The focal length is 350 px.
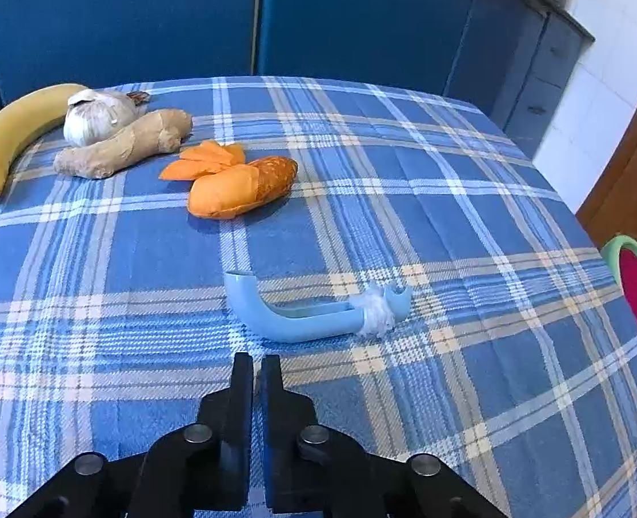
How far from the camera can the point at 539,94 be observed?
938 mm

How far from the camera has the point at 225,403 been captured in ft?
0.293

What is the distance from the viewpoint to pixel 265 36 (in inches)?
17.71

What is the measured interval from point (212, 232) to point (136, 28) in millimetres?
383

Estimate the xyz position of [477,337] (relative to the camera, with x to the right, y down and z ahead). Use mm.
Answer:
(79, 37, 157)

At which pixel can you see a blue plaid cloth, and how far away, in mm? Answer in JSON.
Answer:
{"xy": [131, 275], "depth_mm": 143}

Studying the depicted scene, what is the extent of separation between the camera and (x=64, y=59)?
0.313m

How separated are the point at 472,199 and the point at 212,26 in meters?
0.409

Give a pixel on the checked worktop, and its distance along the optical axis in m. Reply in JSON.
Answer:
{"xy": [39, 338], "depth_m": 0.112}

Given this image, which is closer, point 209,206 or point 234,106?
point 209,206

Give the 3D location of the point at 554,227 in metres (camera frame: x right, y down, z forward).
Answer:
(0.193, -0.026, 0.239)

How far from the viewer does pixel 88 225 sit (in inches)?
6.17

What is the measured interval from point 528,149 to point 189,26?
129.6 cm

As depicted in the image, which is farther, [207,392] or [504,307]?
[504,307]

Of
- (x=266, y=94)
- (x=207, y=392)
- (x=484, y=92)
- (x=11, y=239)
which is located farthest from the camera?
(x=484, y=92)

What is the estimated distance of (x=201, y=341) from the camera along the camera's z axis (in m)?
0.131

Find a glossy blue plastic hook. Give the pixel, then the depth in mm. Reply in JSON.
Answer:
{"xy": [302, 310], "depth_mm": 148}

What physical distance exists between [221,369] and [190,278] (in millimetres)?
46

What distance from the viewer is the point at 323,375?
132mm

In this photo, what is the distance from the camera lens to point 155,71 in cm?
40.6
